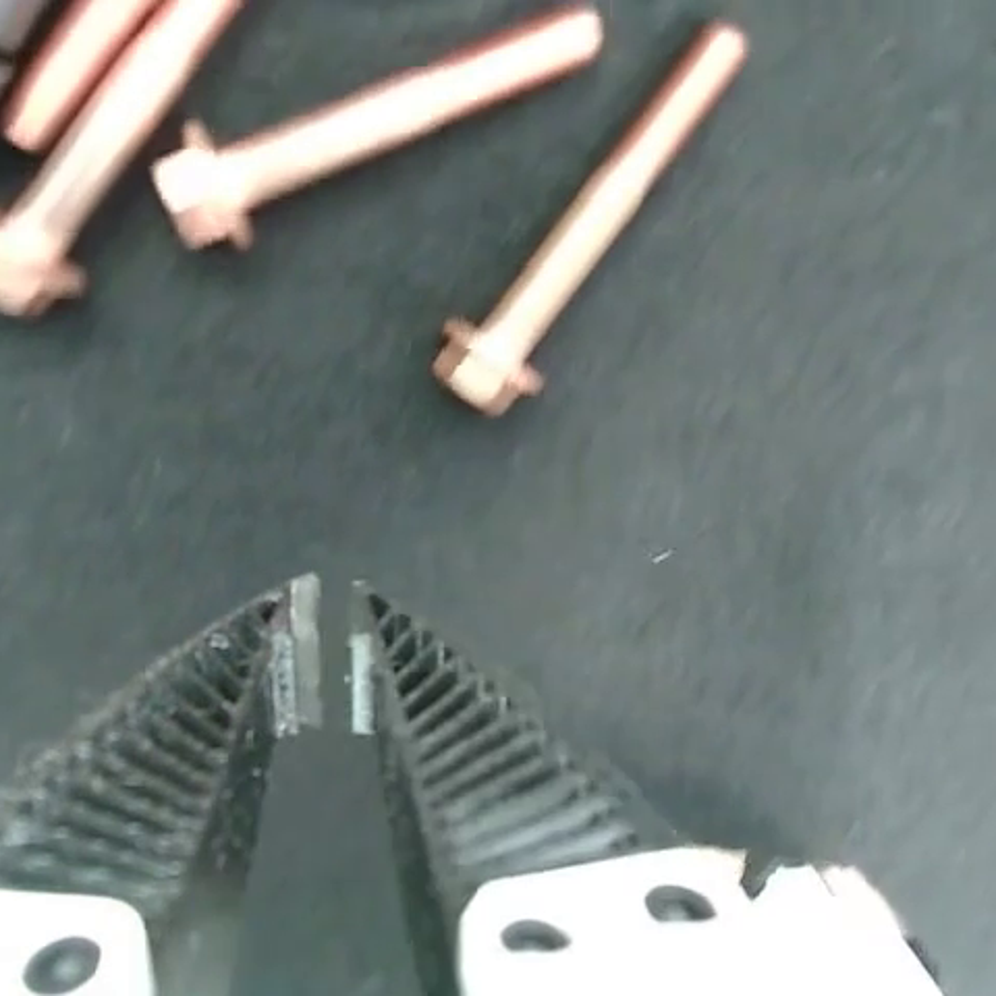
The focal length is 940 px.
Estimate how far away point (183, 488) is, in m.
0.17
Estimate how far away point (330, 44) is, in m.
0.14
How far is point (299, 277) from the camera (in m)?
0.16
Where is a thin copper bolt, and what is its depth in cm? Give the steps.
Pixel: (482, 364)
Opposite edges: (466, 398), (662, 85)
Size in pixels = sqrt((662 - 466)**2 + (398 - 85)**2) = 369 px
True size ~ 5.8 cm
Distance from the camera = focal length * true size / size in pixels = 940 * 5.8 / 369 = 14.8 cm
